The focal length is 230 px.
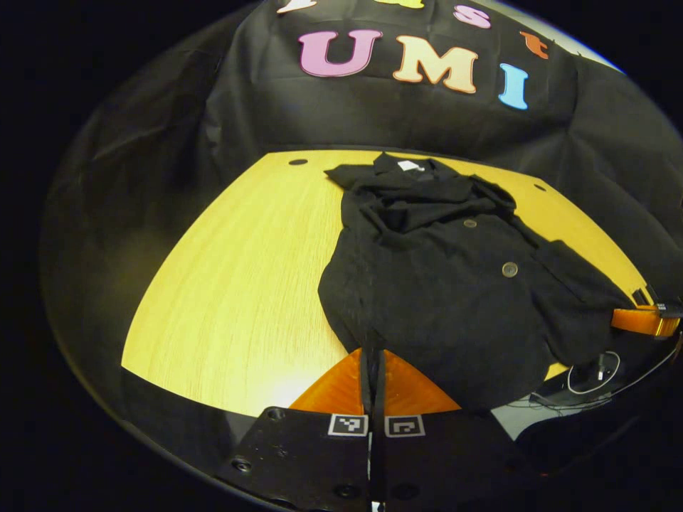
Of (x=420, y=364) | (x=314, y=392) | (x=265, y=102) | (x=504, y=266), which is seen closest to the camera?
(x=314, y=392)

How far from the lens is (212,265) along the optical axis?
0.273 meters

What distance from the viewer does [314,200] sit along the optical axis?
1.292ft

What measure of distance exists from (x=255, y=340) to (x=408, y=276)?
0.176 meters

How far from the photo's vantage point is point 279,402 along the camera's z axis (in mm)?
142

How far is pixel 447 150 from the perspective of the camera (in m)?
0.756

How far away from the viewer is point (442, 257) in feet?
0.838

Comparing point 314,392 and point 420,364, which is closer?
point 314,392

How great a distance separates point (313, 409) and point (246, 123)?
1.017 metres

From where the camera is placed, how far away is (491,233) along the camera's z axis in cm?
28.0

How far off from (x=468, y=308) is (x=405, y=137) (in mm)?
811

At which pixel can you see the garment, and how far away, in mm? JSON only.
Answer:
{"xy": [448, 284], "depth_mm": 221}

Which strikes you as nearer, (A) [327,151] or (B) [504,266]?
(B) [504,266]

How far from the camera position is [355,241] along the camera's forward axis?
27.8 centimetres

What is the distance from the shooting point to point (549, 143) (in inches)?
20.55

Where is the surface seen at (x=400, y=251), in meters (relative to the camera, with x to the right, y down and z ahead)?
(0.073, -0.007, 0.269)

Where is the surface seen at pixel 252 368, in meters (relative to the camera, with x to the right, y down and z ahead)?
(-0.084, 0.112, 0.167)

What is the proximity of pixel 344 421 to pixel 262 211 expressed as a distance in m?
0.373
